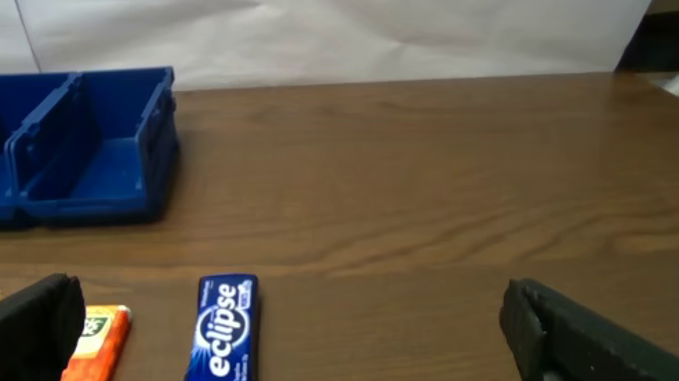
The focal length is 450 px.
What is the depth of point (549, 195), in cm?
40.6
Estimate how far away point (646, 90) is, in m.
0.60
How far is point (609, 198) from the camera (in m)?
0.40
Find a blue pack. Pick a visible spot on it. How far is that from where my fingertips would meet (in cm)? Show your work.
Where the fingertips would meet: pixel (298, 280), depth ≈ 9.9 cm
Blue pack: pixel (227, 323), depth ≈ 26.6 cm
Forward = object depth − fingertip depth = 26.6 − 9.9 = 16.7 cm
Right of the fingertips ≈ -4.2 cm
Down from the fingertips ≈ 7.7 cm
Total distance = √(forward² + right² + down²) = √(16.7² + (-4.2)² + 7.7²) = 18.9 cm
